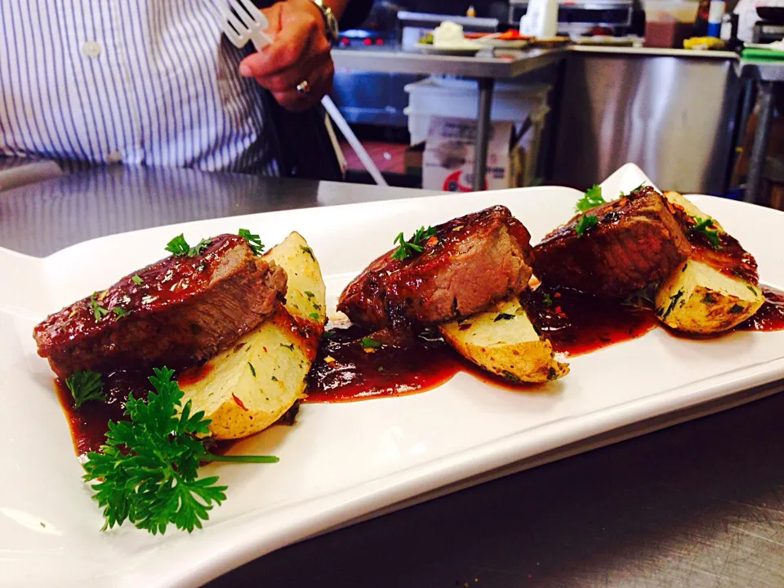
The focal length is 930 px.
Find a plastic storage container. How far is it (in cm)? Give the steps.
Position in the image: (467, 103)
Edge pixels: (403, 111), (549, 93)
Size in the image = √((549 − 403)² + (111 − 93)²) = 147 px
Actual size ≈ 54.4 cm
Depth = focal length × actual size / size in the image = 930 × 54.4 / 147 = 344.2 cm
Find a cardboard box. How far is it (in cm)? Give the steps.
Position in the image: (461, 156)
Edge pixels: (424, 154), (518, 158)
Size in the image = √((518 − 424)² + (158 − 154)²) = 94 px
Actual size ≈ 34.2 cm
Depth = focal length × actual size / size in the image = 930 × 34.2 / 94 = 338.4 cm
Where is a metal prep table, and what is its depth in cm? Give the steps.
Position in the image: (458, 69)
Edge pixels: (332, 57), (561, 59)
Size in the image = √((561 − 332)² + (59 − 57)²) = 229 px
Actual size ≈ 69.0 cm
Depth = focal length × actual size / size in the image = 930 × 69.0 / 229 = 280.2 cm
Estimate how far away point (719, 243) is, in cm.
148.7
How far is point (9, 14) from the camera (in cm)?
192.2
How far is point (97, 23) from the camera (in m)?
1.965
